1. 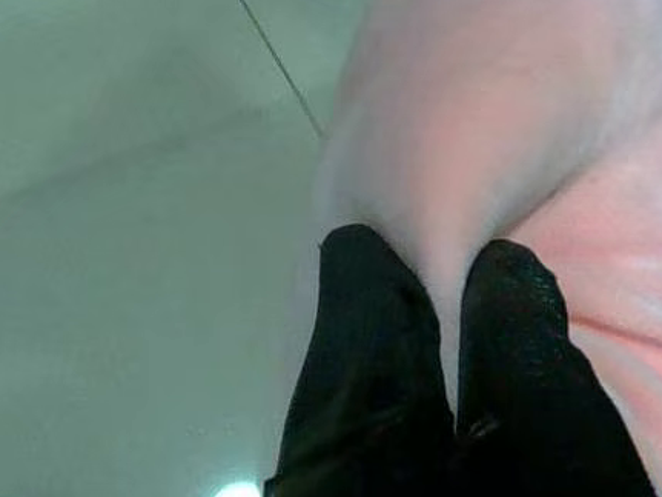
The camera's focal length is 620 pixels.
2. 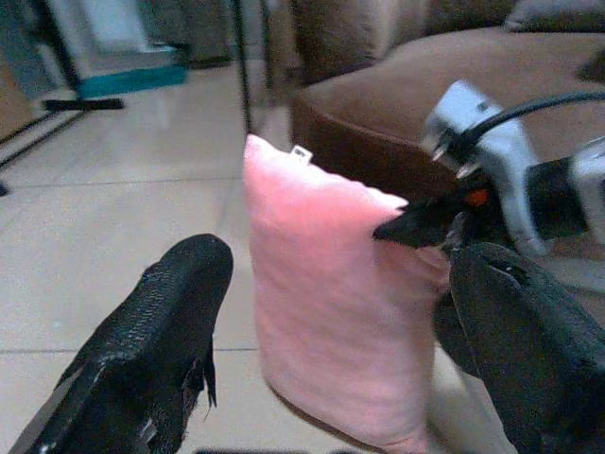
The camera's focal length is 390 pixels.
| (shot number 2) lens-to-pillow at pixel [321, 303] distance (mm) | 447 |
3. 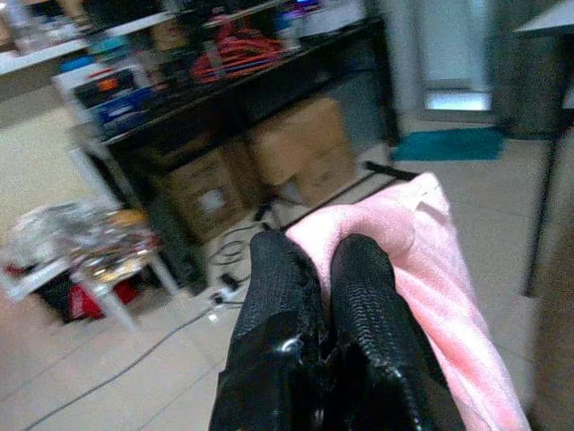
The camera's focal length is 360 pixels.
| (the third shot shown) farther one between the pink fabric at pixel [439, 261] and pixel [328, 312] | pink fabric at pixel [439, 261] |
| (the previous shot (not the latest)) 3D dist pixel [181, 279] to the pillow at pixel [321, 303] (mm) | 386 |
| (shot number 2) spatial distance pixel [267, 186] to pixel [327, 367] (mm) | 238 |
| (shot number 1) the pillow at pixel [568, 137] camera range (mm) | 107 |
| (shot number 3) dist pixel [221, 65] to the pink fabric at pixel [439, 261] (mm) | 1171 |
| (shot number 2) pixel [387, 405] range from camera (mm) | 461 |
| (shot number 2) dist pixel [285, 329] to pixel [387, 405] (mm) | 156 |
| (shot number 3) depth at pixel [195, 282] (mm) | 1375 |
